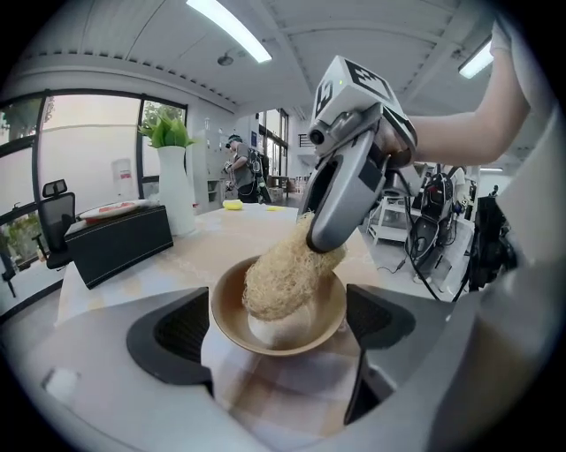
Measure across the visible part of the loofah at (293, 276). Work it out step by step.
True size ≈ 4.7 cm
Opposite edges: (268, 250), (314, 297)
Size in the image = √((314 - 268)² + (297 - 250)²) = 66 px
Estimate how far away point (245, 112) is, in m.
2.719
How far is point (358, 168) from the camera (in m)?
0.082
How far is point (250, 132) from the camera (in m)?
3.426
